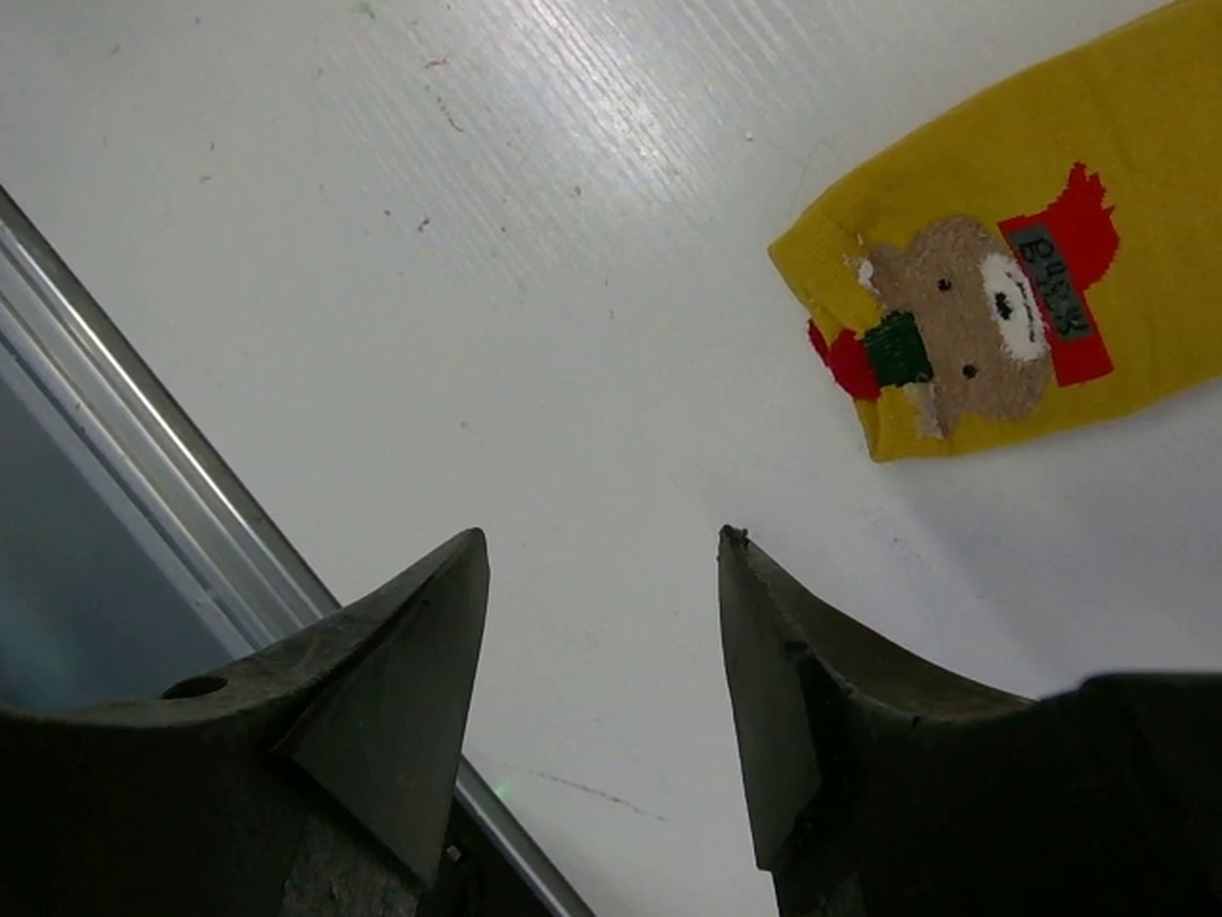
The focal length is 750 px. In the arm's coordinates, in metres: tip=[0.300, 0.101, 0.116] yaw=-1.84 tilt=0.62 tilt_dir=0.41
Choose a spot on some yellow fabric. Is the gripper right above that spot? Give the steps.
Yellow fabric: pixel (1127, 106)
Spot straight below the gripper: (750, 394)
Error right in the picture ≈ 0.083 m
Error up in the picture ≈ 0.082 m
Picture right, in the arm's axes = (cos(yaw), sin(yaw)) = (cos(-1.84), sin(-1.84)) = (-0.266, -0.964)
Picture up, in the arm's axes = (-sin(yaw), cos(yaw)) = (0.964, -0.266)
Move = error right × picture right + error up × picture up = 0.083 × (-0.266, -0.964) + 0.082 × (0.964, -0.266) = (0.057, -0.102) m
Target = tip + move = (0.300, 0.101) + (0.057, -0.102) = (0.357, -0.001) m
Distance to move = √(0.057² + (-0.102)²) = 0.117 m
Lined up (within 0.02 m)? 0.117 ≥ 0.02, so no
